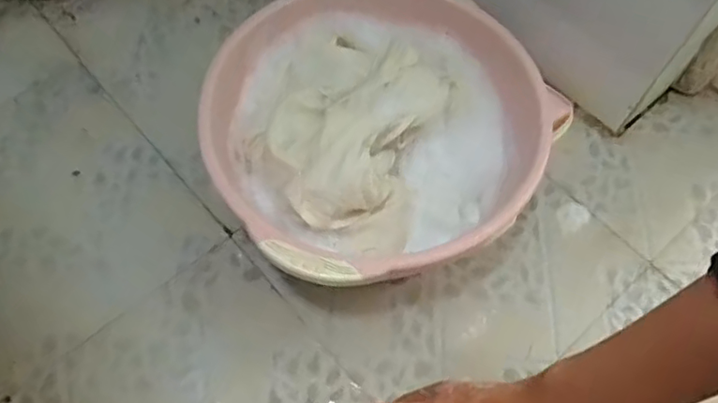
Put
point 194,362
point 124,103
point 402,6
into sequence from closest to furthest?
point 194,362, point 402,6, point 124,103

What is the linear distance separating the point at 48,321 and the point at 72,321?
0.023m

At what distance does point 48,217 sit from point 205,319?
206 mm

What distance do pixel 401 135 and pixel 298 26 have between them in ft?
0.513

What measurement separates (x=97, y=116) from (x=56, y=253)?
0.177 metres

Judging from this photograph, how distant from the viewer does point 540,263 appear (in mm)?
593

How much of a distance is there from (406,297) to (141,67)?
41.7 cm

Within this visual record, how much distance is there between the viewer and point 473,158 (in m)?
0.588

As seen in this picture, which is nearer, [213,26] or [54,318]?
[54,318]

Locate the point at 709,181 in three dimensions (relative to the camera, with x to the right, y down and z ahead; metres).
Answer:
(0.386, -0.022, 0.649)

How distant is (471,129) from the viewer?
59.2cm

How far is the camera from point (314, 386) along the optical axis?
21.01 inches

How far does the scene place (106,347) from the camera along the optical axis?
0.541m

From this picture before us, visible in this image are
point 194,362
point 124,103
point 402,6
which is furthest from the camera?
point 124,103

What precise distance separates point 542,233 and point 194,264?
35.5cm

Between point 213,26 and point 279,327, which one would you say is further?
point 213,26

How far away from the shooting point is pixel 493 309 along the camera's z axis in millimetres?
569

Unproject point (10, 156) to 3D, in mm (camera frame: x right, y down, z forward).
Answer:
(-380, -49, 643)

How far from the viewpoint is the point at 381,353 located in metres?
0.548

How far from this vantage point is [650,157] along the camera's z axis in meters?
0.660

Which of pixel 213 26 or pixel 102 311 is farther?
pixel 213 26

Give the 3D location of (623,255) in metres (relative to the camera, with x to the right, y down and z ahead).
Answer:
(0.271, 0.055, 0.603)

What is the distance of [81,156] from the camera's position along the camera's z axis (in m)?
0.646
